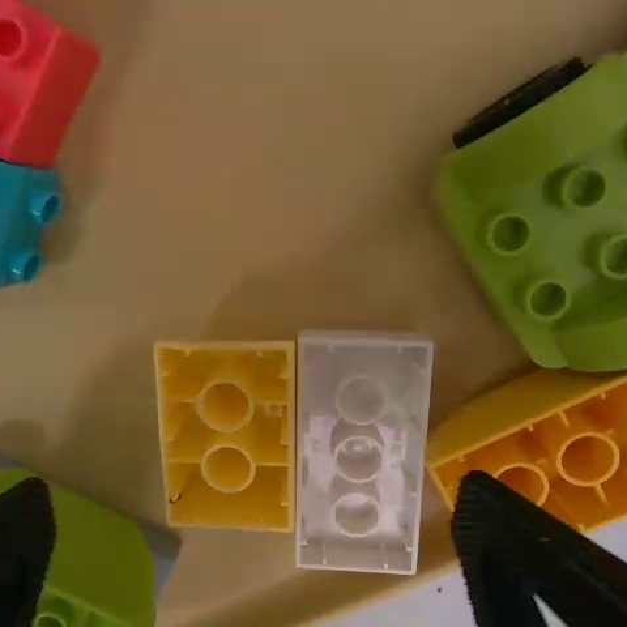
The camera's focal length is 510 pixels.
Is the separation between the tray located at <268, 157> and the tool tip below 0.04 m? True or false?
False

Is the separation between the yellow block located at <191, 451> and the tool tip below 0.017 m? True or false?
False

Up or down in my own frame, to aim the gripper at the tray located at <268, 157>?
Up

